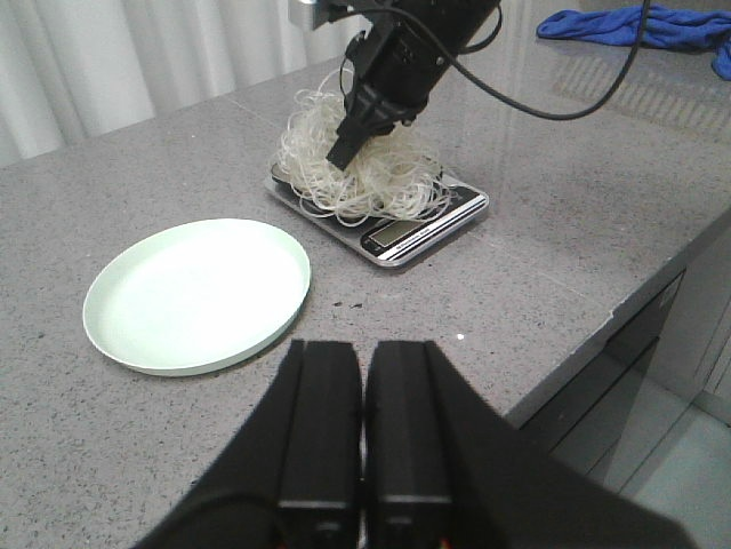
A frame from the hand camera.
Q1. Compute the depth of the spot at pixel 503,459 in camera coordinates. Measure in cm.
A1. Its depth is about 7.4 cm.

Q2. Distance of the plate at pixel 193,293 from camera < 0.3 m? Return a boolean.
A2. false

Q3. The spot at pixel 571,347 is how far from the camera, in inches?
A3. Depth: 16.5 in.

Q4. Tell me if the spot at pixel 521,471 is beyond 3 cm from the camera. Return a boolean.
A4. true

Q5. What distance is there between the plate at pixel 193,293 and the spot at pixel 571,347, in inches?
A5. Around 12.2 in, point to point.

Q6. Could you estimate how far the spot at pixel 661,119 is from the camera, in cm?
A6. Close to 70.8 cm.

